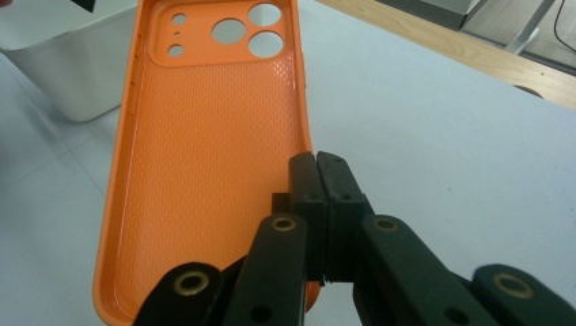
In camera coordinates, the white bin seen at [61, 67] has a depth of 26.5 centimeters.
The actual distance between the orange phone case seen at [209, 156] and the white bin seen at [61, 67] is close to 24.3 centimeters.
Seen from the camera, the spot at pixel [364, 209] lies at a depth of 7.1 centimeters.
